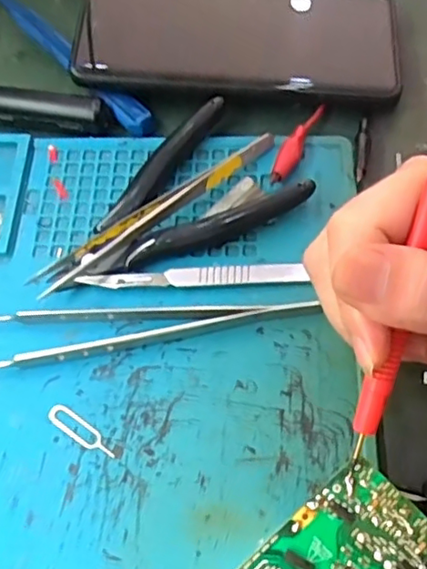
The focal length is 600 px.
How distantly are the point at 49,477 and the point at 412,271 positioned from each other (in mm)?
158

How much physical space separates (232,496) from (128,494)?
40 millimetres

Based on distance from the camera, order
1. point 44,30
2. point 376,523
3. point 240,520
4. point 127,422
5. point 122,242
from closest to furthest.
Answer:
point 376,523 → point 240,520 → point 127,422 → point 122,242 → point 44,30

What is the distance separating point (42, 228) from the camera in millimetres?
295

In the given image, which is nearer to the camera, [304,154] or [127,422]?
[127,422]

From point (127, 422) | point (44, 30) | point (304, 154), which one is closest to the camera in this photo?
point (127, 422)

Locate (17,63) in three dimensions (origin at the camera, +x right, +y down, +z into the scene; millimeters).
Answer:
(-104, -117, 355)

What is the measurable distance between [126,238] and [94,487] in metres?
0.108

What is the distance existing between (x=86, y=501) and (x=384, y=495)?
11.3 centimetres

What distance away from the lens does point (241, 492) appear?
22.3 cm

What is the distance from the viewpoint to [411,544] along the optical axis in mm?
185

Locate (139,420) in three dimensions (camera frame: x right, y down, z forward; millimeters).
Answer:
(-29, 56, 242)

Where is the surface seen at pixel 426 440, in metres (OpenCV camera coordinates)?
(0.085, 0.063, 0.227)

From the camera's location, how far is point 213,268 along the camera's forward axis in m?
0.271

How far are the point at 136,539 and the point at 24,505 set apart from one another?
4.6 cm

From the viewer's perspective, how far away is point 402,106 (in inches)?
12.32

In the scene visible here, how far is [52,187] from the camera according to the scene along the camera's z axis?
30.8 centimetres

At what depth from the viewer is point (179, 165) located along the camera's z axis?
306mm

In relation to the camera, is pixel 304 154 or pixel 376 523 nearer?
pixel 376 523

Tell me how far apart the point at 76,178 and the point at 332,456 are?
0.182m

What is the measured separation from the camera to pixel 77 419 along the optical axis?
0.245 metres

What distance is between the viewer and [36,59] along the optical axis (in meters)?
0.351

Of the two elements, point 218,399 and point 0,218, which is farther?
point 0,218
